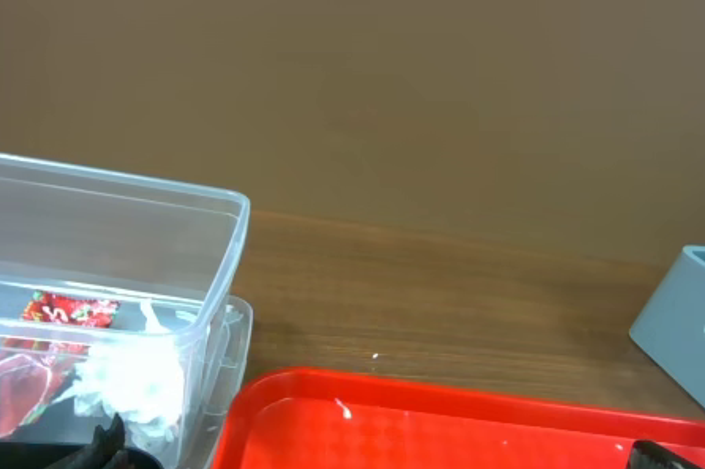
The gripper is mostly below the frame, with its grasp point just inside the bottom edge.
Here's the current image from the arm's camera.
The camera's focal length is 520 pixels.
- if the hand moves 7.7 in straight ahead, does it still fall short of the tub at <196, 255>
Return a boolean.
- True
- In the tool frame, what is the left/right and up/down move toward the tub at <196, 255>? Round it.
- 5 in left; 3 in down.
